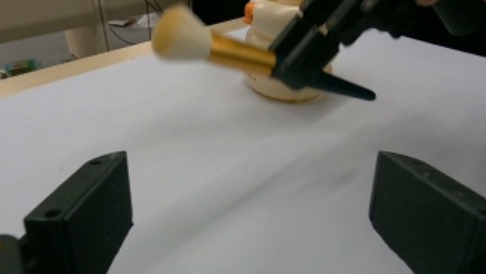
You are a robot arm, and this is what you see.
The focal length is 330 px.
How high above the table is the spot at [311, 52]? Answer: 11.1 centimeters.
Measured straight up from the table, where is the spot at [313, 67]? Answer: 10.2 centimeters.
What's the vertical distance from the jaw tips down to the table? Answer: 11.1 centimeters.
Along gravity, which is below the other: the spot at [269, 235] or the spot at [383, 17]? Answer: The spot at [269, 235].
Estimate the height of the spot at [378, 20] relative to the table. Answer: 13.7 centimeters.
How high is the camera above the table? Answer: 18.5 centimeters.
